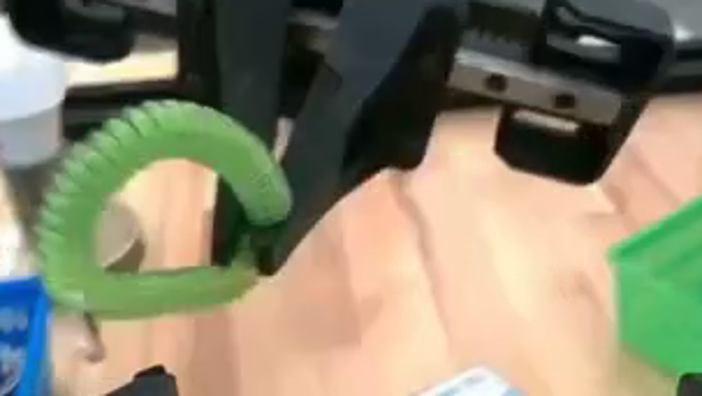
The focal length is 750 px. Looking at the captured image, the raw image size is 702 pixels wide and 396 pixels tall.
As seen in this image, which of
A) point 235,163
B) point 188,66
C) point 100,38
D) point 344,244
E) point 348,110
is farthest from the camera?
point 344,244

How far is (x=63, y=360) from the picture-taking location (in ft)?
1.313

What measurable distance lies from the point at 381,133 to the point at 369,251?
273 millimetres

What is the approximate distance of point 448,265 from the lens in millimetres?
456

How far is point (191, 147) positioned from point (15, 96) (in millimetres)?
302

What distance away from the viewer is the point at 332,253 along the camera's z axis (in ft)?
1.545

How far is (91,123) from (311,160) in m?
0.485

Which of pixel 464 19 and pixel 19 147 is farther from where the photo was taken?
pixel 19 147

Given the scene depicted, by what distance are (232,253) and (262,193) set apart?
1.6 centimetres

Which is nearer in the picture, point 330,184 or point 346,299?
point 330,184

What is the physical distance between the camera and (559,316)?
0.412 metres

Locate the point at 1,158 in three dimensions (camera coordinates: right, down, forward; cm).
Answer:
(-19.2, -2.1, 42.1)

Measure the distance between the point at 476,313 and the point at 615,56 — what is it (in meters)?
0.233

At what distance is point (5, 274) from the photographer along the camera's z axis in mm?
441

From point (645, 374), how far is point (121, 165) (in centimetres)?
31.9

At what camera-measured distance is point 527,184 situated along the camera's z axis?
53.1cm

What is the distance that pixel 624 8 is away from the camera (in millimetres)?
196

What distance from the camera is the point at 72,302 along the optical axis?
0.463 ft

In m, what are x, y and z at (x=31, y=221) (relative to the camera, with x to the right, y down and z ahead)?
(-0.187, 0.014, 0.443)

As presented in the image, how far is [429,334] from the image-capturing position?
40.3cm

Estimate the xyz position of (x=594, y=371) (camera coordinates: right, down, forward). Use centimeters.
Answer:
(12.5, 8.9, 37.3)

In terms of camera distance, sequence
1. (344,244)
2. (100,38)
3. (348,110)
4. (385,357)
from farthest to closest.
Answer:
1. (344,244)
2. (385,357)
3. (100,38)
4. (348,110)

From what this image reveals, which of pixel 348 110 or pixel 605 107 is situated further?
pixel 605 107
